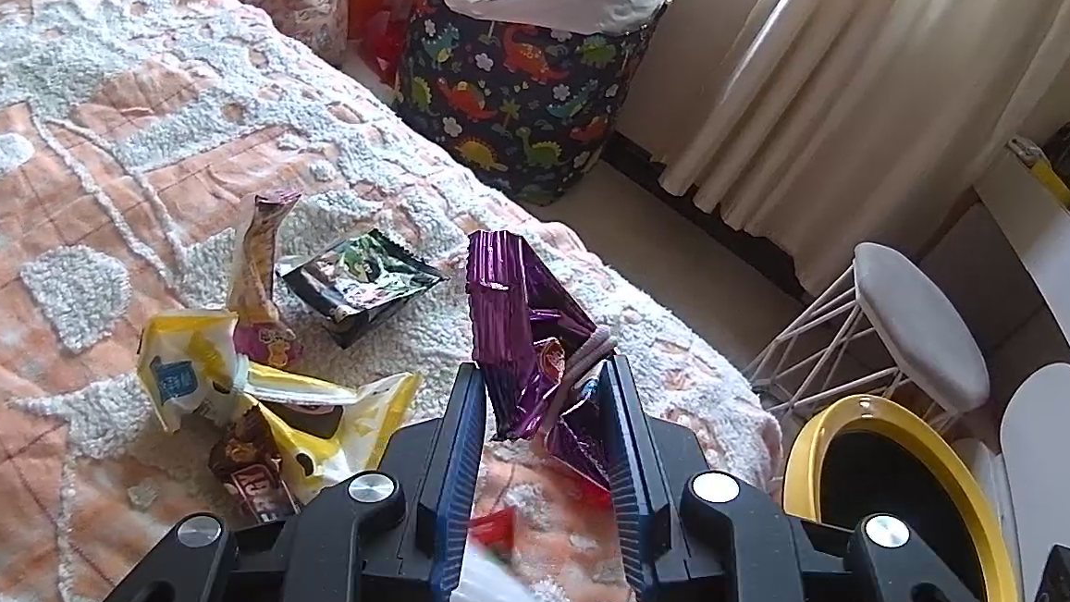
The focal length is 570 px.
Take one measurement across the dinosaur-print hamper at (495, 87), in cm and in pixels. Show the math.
Physical size ≈ 50.5 cm
Opposite edges: (399, 71), (619, 109)
Apparent size = √((619 − 399)² + (109 − 71)²) = 223 px
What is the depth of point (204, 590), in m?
0.053
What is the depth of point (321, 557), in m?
0.062
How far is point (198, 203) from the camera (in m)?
0.251
